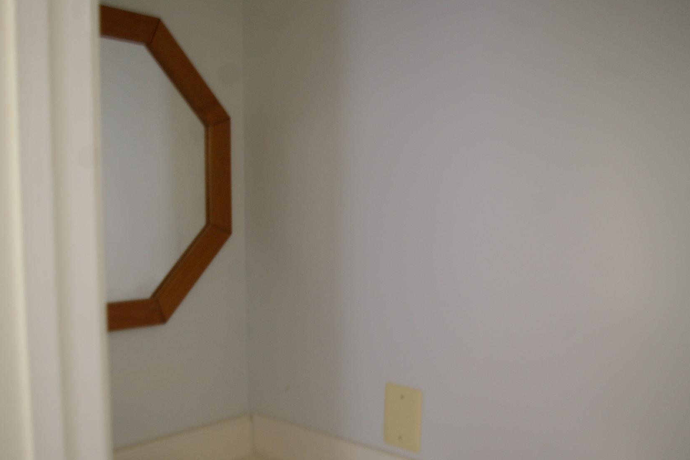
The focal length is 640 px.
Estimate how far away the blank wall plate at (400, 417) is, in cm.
127.4
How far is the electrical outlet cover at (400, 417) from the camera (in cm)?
127.4
